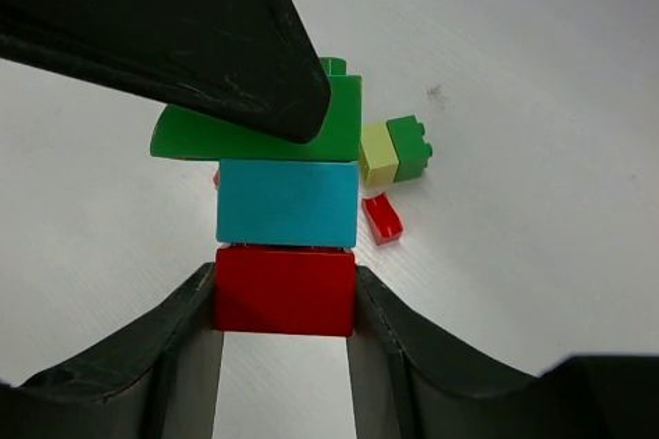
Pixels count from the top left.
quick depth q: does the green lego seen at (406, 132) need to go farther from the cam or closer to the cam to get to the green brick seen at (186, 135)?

Closer

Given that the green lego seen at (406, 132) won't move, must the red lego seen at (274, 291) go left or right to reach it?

Right

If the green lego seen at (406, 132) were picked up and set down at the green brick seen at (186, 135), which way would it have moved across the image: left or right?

Left

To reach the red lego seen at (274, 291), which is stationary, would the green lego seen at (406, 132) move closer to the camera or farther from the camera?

Closer

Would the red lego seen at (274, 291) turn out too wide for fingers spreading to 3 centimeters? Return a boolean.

False

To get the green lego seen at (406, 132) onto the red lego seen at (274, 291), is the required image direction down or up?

Down

